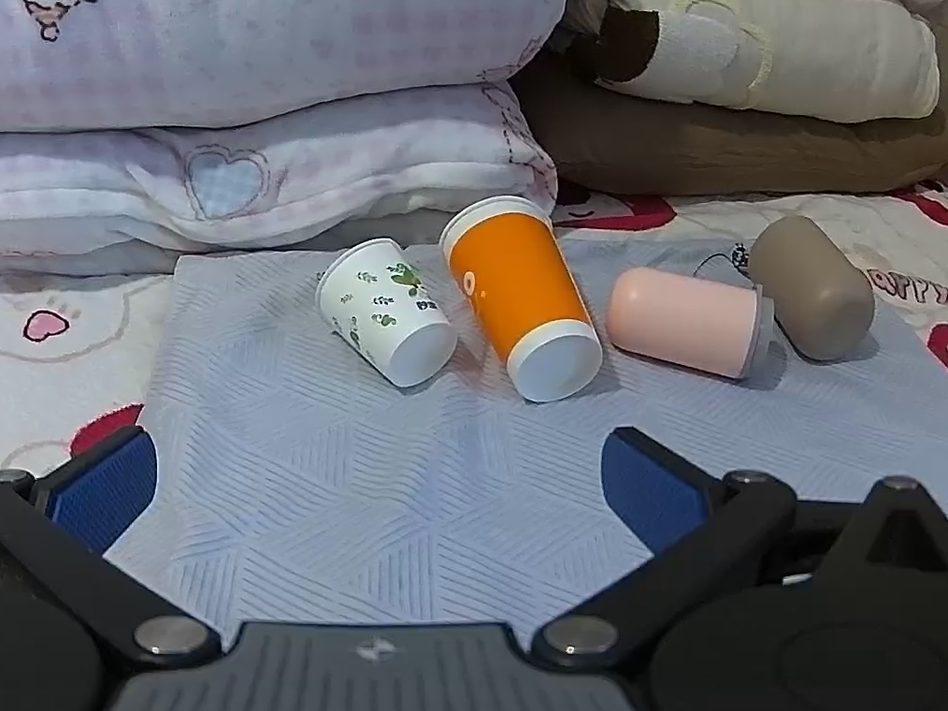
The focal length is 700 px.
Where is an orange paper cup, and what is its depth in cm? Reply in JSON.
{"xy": [500, 247], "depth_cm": 47.1}
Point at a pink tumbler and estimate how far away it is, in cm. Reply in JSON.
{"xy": [677, 319], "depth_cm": 43.8}
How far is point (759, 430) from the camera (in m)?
0.403
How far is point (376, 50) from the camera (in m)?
0.502
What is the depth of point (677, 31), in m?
0.599
